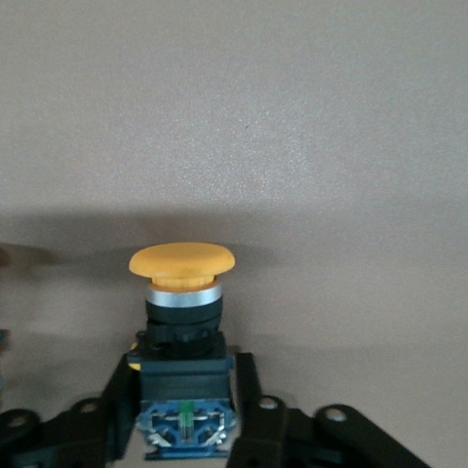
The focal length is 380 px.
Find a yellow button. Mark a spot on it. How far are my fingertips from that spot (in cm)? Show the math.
Where the fingertips would meet: pixel (187, 372), depth ≈ 16.4 cm
Yellow button: pixel (176, 265), depth ≈ 13.8 cm
Ahead = object depth − fingertip depth = 13.8 − 16.4 = -2.6 cm
Right of the fingertips ≈ -0.2 cm
Down from the fingertips ≈ -4.9 cm
Straight-line distance = √(ahead² + right² + down²) = √((-2.6)² + (-0.2)² + (-4.9)²) = 5.6 cm
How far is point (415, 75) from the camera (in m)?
0.156
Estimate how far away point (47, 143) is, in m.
0.151
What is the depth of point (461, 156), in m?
0.161
